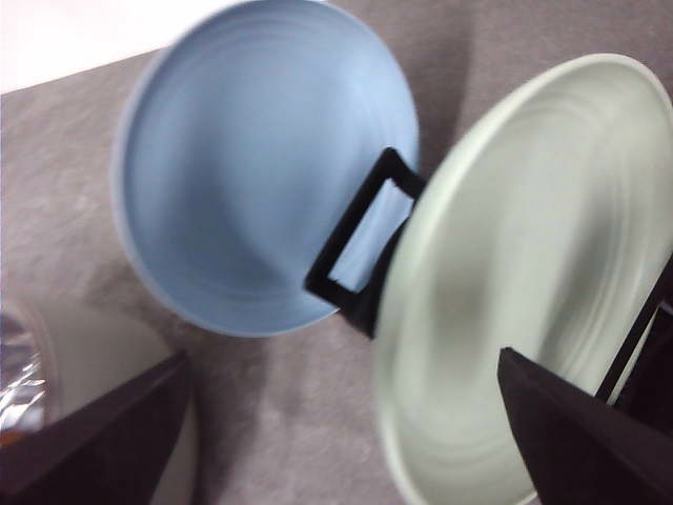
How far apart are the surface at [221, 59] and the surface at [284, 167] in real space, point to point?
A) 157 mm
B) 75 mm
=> B) 75 mm
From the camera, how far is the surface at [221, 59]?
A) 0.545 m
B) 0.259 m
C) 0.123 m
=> B) 0.259 m
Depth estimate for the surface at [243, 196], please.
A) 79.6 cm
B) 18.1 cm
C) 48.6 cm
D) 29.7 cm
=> D) 29.7 cm
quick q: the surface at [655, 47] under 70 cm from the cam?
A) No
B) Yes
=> B) Yes
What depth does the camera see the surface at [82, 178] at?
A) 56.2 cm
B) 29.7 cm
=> A) 56.2 cm
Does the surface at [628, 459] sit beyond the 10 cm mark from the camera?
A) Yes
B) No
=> B) No
